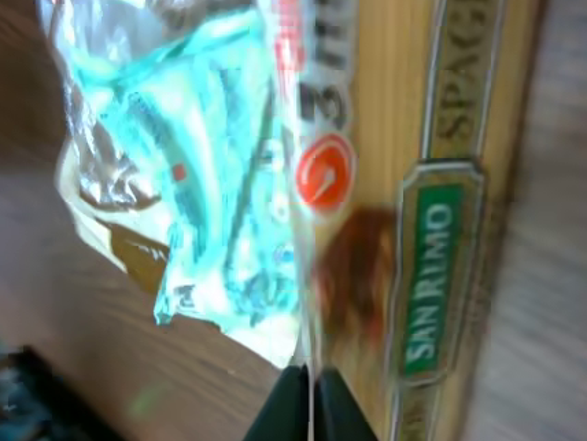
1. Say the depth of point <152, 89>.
Around 0.167 m.
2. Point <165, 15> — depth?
0.163 m or so.
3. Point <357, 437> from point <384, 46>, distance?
approx 0.080 m
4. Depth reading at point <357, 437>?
Close to 0.062 m.
